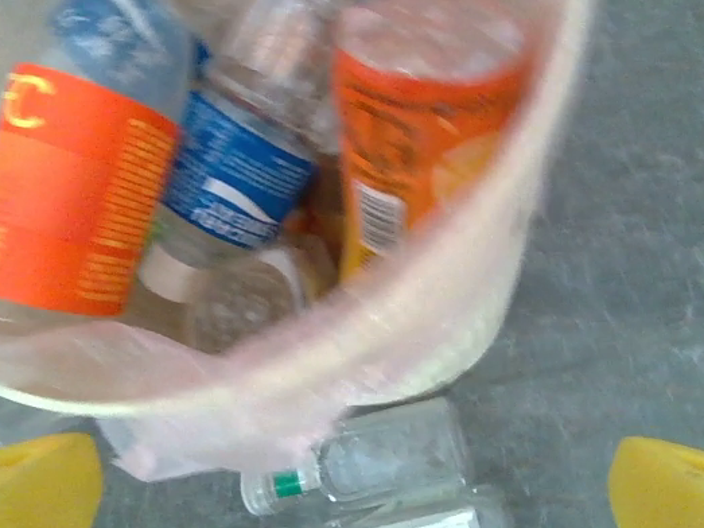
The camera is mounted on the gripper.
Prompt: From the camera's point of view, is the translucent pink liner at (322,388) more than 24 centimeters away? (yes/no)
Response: No

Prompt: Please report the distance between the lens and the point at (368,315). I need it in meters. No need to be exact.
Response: 0.12 meters

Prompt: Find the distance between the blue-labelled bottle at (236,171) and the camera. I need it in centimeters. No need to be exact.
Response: 21 centimeters

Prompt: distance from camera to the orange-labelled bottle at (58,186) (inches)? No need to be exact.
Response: 7 inches

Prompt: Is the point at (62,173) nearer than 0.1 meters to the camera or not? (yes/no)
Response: No

